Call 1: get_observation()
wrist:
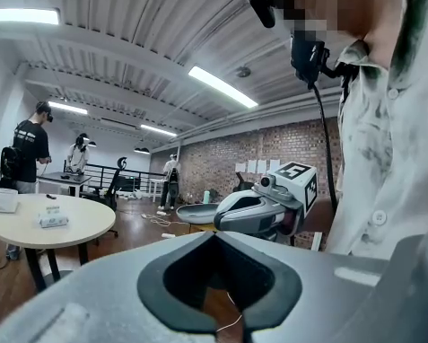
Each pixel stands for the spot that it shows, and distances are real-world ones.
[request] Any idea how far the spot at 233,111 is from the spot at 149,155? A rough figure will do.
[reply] 487 centimeters
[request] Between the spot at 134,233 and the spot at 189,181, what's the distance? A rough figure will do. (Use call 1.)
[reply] 318 centimeters
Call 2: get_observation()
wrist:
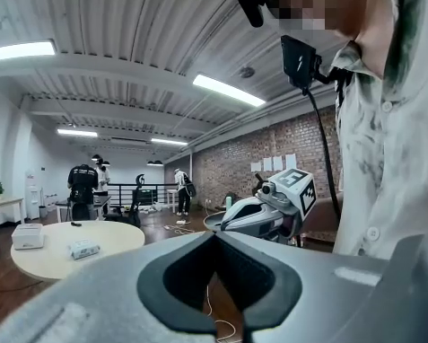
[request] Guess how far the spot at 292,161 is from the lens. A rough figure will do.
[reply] 246 centimeters
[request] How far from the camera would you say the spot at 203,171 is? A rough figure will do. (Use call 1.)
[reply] 450 centimeters
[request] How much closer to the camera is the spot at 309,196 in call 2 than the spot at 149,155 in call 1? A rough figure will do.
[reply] 593 centimeters
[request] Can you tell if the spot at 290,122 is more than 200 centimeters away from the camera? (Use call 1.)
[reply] yes
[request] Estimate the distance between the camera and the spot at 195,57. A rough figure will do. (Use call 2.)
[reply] 166 centimeters
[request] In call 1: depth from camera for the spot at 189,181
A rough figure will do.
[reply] 517 centimeters
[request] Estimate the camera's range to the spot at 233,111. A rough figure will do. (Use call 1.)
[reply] 289 centimeters
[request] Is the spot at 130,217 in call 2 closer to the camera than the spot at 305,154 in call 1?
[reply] yes
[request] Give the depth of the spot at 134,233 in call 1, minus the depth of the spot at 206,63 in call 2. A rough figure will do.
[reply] 31 centimeters
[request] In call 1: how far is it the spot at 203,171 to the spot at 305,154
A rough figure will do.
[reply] 310 centimeters
